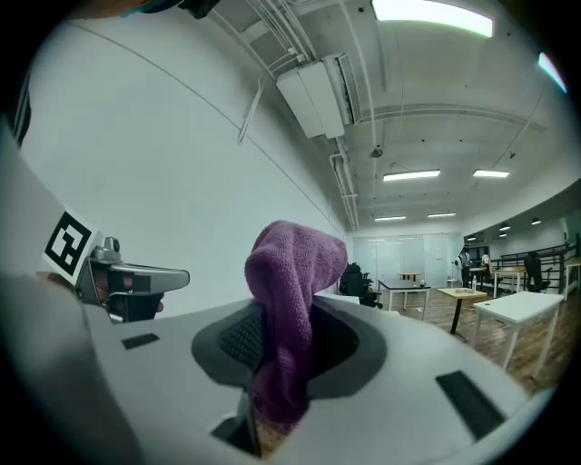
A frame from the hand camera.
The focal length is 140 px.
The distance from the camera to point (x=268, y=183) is 119 centimeters.
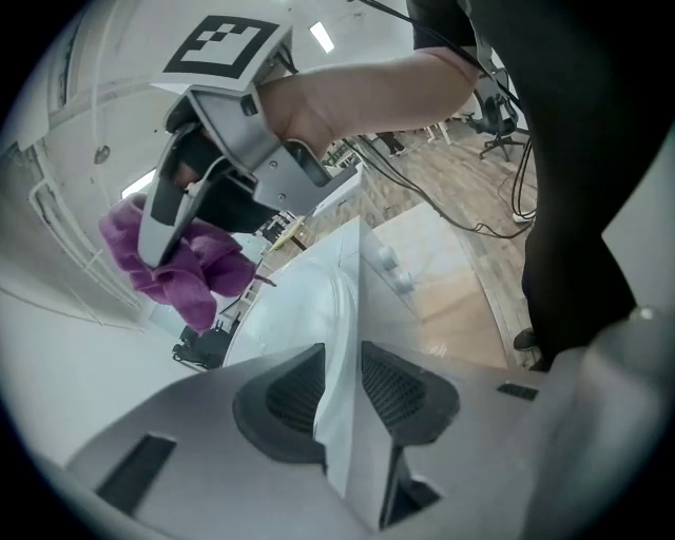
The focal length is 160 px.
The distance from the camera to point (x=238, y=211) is 14 centimeters.
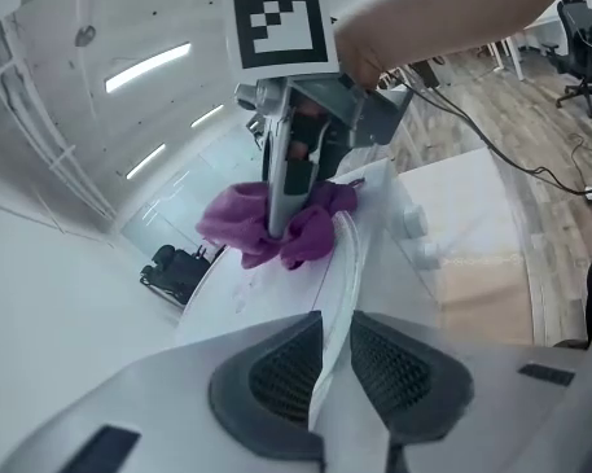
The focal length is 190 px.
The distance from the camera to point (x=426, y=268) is 22 centimeters.
